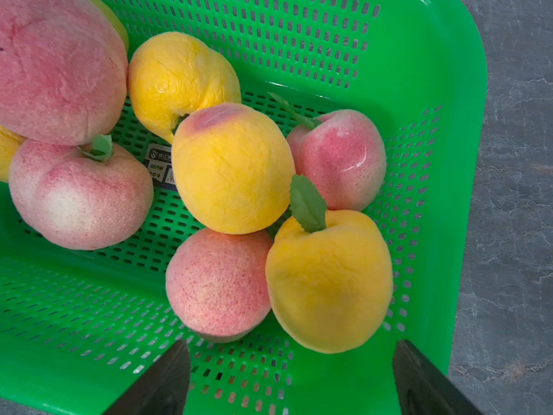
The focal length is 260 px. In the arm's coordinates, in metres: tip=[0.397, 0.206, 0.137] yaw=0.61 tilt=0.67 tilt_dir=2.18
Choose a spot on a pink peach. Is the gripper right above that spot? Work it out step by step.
Pink peach: pixel (338, 152)
Going straight down, the gripper lands at: (289, 335)
Offset right in the picture ≈ 0.029 m
Offset up in the picture ≈ 0.096 m
Picture right, in the arm's axes = (cos(yaw), sin(yaw)) = (cos(0.61), sin(0.61)) = (0.820, 0.573)
Picture up, in the arm's axes = (-sin(yaw), cos(yaw)) = (-0.573, 0.820)
Move = offset right × picture right + offset up × picture up = 0.029 × (0.820, 0.573) + 0.096 × (-0.573, 0.820) = (-0.031, 0.095) m
New position = tip + move = (0.397, 0.206) + (-0.031, 0.095) = (0.366, 0.301) m
Distance to move = √((-0.031)² + 0.095²) = 0.100 m
Lined up (within 0.02 m)? 0.100 ≥ 0.02, so no
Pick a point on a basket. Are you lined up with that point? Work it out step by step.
Basket: pixel (48, 324)
Going straight down, the gripper lands at: (289, 335)
Offset right in the picture ≈ -0.140 m
Offset up in the picture ≈ -0.001 m
Picture right, in the arm's axes = (cos(yaw), sin(yaw)) = (cos(0.61), sin(0.61)) = (0.820, 0.573)
Picture up, in the arm's axes = (-sin(yaw), cos(yaw)) = (-0.573, 0.820)
Move = offset right × picture right + offset up × picture up = -0.140 × (0.820, 0.573) + (-0.001) × (-0.573, 0.820) = (-0.114, -0.081) m
New position = tip + move = (0.397, 0.206) + (-0.114, -0.081) = (0.283, 0.125) m
Distance to move = √((-0.114)² + (-0.081)²) = 0.140 m
Lined up (within 0.02 m)? 0.140 ≥ 0.02, so no
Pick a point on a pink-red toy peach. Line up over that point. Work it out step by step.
Pink-red toy peach: pixel (81, 195)
Going straight down, the gripper lands at: (289, 335)
Offset right in the picture ≈ -0.124 m
Offset up in the picture ≈ 0.068 m
Picture right, in the arm's axes = (cos(yaw), sin(yaw)) = (cos(0.61), sin(0.61)) = (0.820, 0.573)
Picture up, in the arm's axes = (-sin(yaw), cos(yaw)) = (-0.573, 0.820)
Move = offset right × picture right + offset up × picture up = -0.124 × (0.820, 0.573) + 0.068 × (-0.573, 0.820) = (-0.141, -0.015) m
New position = tip + move = (0.397, 0.206) + (-0.141, -0.015) = (0.256, 0.191) m
Distance to move = √((-0.141)² + (-0.015)²) = 0.142 m
Lined up before the move (within 0.02 m)? 0.142 ≥ 0.02, so no
